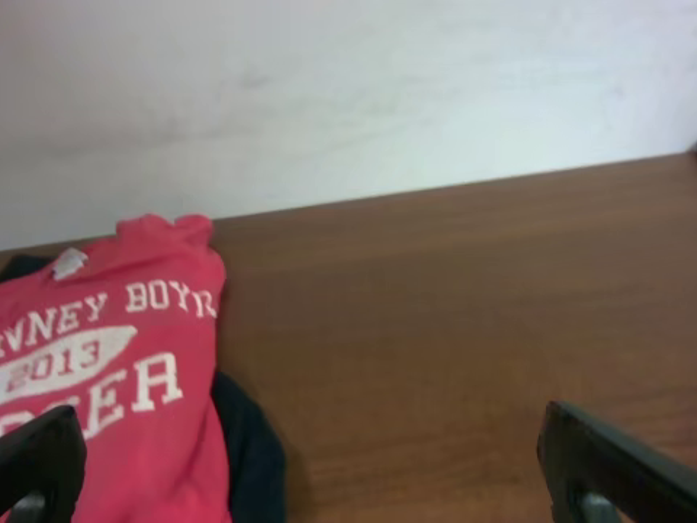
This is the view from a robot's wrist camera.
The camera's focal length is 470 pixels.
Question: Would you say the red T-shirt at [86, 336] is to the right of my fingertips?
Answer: Nope

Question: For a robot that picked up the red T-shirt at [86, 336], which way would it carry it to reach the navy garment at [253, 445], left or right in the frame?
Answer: Right

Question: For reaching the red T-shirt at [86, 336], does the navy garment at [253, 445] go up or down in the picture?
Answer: Up

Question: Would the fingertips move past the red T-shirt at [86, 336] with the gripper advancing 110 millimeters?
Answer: Nope

